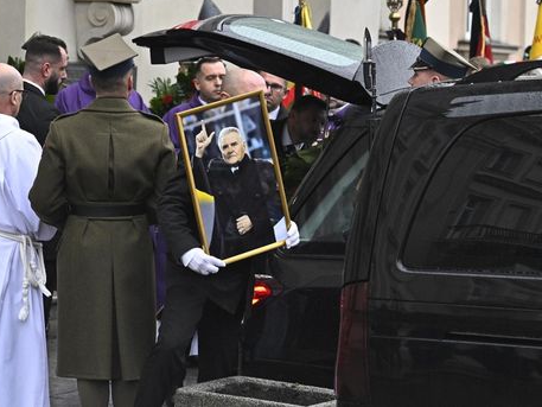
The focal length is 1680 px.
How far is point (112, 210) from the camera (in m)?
7.520
